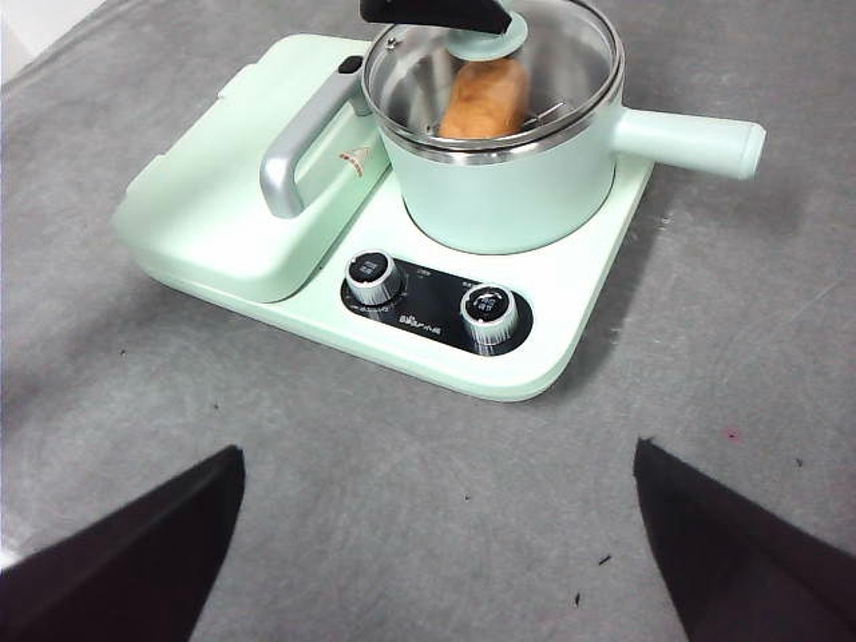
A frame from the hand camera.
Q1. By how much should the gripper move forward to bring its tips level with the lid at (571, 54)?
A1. 32 centimeters

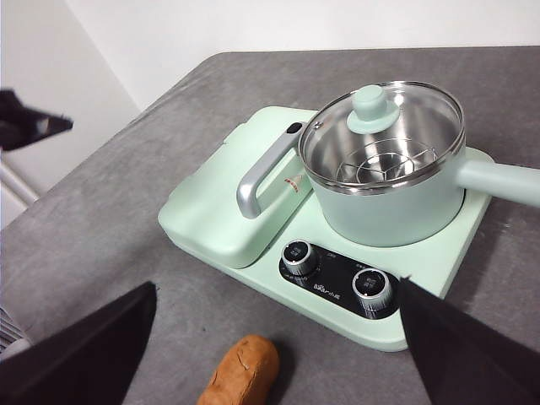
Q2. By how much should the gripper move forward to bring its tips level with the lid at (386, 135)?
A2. 26 centimeters

